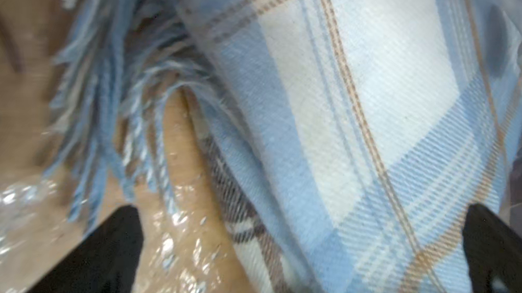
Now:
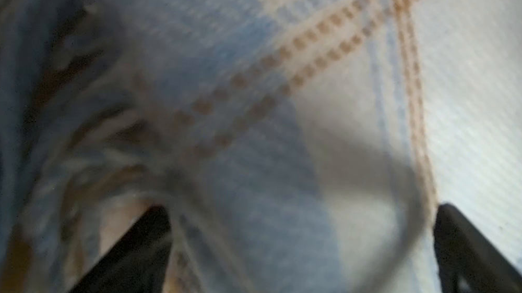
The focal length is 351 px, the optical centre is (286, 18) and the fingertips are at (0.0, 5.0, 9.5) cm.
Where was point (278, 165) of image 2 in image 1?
[252, 50]
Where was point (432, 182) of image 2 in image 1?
[352, 82]
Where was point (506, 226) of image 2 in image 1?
[409, 117]
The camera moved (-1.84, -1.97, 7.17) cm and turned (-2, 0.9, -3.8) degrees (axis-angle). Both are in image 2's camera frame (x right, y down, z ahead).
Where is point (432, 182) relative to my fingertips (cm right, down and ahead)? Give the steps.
Match in image 1: (352, 82)
Lens distortion: small
With the camera's turn undone = (352, 82) rotated by (2, -0.9, 3.8) degrees = (342, 73)
Parallax in y = 73 - 182 = -109 px
Pixels from centre = 73 - 18 = 55 px
Depth = (focal length * move down - pixels from centre * move ahead) / parallax = (351 * (-1.97) - 55 * 7.17) / (-109) = (-691.47 - 394.35) / (-109) = -1085.82 / (-109) = 10.0 cm
Right of the camera ~ 4.1 cm
Down from the camera ~ 4.3 cm
Offset = (right, down, depth) - fingertips = (4.1, 4.3, 10.0) - (0.0, 5.0, 9.5) = (4.1, -0.7, 0.5) cm
Between the fingers? maybe
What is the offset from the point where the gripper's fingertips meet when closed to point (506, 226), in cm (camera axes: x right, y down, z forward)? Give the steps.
Match in image 1: (409, 117)
Lens distortion: small
With the camera's turn undone = (409, 117) rotated by (2, -0.9, 3.8) degrees = (395, 111)
Parallax in y = 111 - 226 = -115 px
Pixels from centre = 111 - 18 = 93 px
Depth = (focal length * move down - pixels from centre * move ahead) / parallax = (351 * (-1.97) - 93 * 7.17) / (-115) = (-691.47 - 666.81) / (-115) = -1358.28 / (-115) = 11.8 cm
Right of the camera ~ 7.4 cm
Down from the camera ~ 6.6 cm
Offset = (right, down, depth) - fingertips = (7.4, 6.6, 11.8) - (0.0, 5.0, 9.5) = (7.4, 1.6, 2.3) cm
Between the fingers? no
